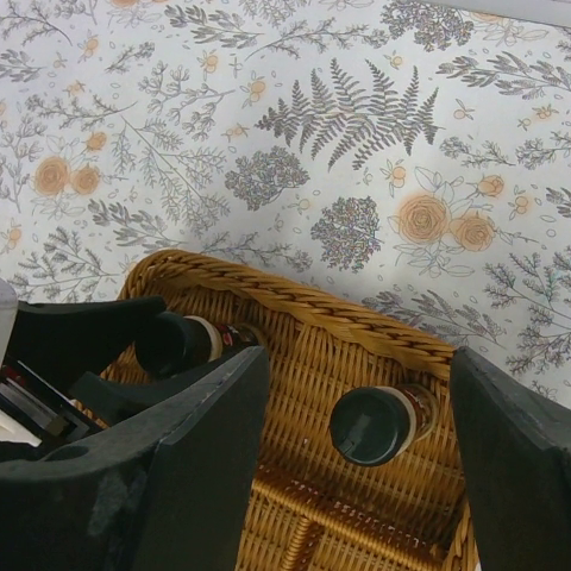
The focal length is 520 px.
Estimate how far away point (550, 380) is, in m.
0.360
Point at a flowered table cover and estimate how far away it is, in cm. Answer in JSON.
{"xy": [566, 190], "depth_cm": 38.0}
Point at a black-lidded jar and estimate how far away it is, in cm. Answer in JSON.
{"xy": [384, 415], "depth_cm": 26.5}
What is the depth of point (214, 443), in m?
0.097
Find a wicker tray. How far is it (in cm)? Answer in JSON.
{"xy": [342, 516], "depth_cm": 32.9}
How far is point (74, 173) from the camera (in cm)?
48.5
